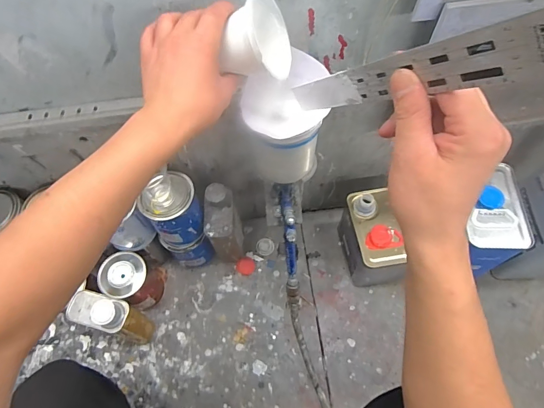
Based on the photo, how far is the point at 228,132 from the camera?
687mm

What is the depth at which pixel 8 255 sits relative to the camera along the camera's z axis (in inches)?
9.99

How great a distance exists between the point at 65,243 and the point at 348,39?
17.14 inches

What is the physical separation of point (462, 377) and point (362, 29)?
16.79 inches

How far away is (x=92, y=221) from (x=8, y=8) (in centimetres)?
31.1

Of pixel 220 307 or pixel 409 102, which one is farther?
pixel 220 307

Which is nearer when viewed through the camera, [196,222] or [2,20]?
[2,20]

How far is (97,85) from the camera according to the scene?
0.52 metres

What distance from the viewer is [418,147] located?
0.25 m

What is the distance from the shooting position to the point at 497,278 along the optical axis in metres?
0.85

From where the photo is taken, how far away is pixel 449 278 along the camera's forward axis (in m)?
0.27

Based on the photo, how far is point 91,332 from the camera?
2.777 ft

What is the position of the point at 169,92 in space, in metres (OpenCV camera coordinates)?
(-0.095, -0.103, 0.334)

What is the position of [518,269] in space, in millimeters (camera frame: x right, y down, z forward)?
(545, 146, 808)

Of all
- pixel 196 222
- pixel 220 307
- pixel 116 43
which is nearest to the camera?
pixel 116 43

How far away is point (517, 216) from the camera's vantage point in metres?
0.66

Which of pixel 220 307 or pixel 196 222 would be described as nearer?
pixel 196 222

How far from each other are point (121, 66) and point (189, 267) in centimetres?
53.9

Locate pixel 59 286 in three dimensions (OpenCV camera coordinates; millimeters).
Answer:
(-169, 65, 282)

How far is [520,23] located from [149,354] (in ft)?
2.87

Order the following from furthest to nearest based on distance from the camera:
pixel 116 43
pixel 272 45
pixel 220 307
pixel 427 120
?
1. pixel 220 307
2. pixel 116 43
3. pixel 272 45
4. pixel 427 120

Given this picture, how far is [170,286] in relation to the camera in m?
0.89

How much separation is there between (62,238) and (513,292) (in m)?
0.93
